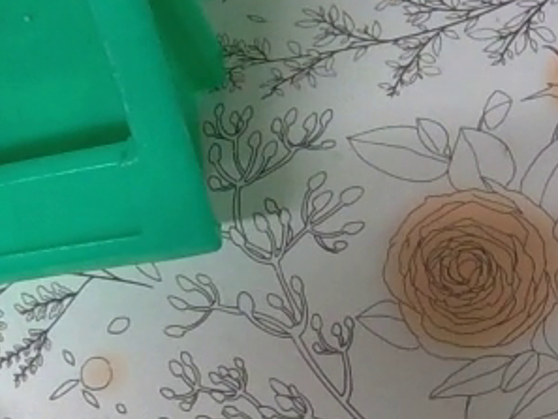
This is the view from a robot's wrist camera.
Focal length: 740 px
[request] What's the range from the camera to point (160, 363)? Report lengths in millimetres.
[reply] 184
[request] Guess how far point (164, 134) is from the lens. Report lengths in millimetres.
[reply] 145
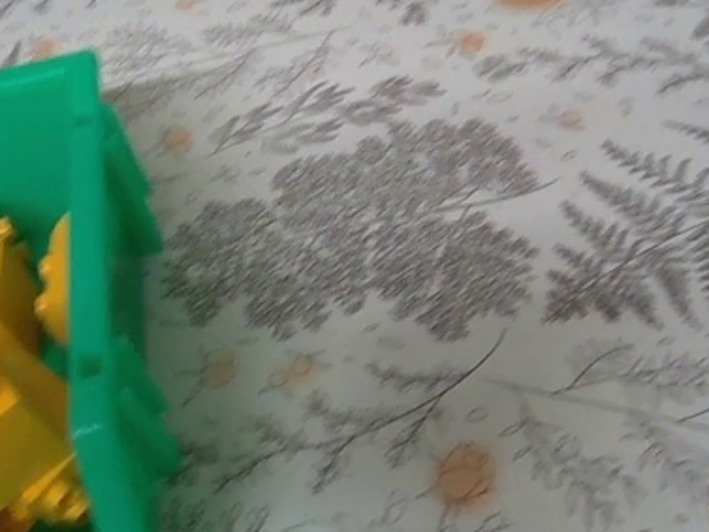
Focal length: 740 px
[request] What's the range from the camera to point (100, 367)? Report lengths in millimetres.
[reply] 185
[request] Guess how far point (674, 425) is from the lens. Report lengths in millimetres.
[reply] 243
